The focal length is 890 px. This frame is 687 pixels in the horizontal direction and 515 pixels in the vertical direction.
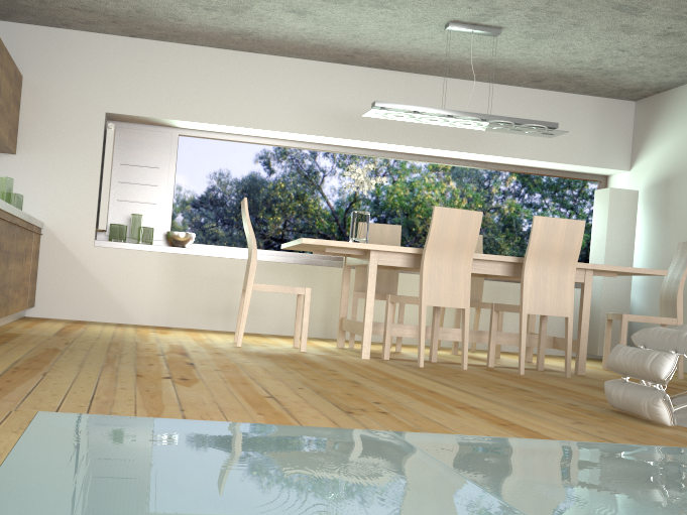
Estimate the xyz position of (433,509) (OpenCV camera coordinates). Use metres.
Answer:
(0.19, 0.53, 1.88)

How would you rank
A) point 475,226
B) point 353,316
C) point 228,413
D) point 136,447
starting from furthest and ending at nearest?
point 353,316 → point 475,226 → point 228,413 → point 136,447

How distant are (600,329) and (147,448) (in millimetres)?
6465

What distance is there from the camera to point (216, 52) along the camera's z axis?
7753 mm

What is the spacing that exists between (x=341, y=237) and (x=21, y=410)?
5.90 meters

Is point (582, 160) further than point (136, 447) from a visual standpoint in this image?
Yes

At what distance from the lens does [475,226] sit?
5.78 meters

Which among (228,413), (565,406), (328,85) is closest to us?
(228,413)

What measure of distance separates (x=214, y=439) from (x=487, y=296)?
19.9ft

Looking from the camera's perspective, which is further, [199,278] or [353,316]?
[199,278]

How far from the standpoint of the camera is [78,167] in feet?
24.5

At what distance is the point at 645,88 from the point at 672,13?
2.10 meters

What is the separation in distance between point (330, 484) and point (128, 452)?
52 cm

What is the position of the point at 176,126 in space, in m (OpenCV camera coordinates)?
(-1.51, -1.18, 7.99)

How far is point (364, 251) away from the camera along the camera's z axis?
241 inches

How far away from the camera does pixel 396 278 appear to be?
289 inches

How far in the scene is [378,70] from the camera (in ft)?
26.5

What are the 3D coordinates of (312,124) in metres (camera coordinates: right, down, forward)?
(-0.28, -1.18, 7.94)

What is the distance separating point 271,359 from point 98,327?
214cm

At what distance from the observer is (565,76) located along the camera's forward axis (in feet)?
25.9

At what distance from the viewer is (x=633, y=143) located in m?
8.63

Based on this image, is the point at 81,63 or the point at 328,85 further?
the point at 328,85

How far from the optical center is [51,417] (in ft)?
8.40
